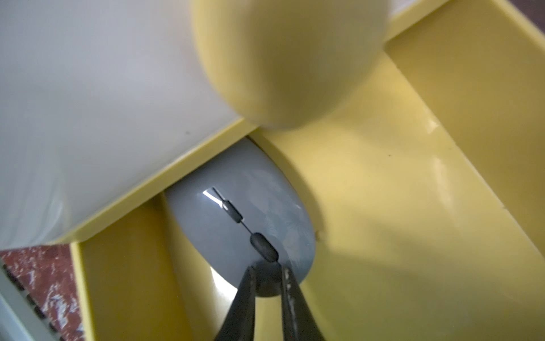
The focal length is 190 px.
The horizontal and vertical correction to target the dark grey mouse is 1.6 cm to the left and 3.1 cm up.
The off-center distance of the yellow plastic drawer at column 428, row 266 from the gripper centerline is 9.0 cm to the right.
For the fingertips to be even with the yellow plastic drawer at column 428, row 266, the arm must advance 1.1 cm.
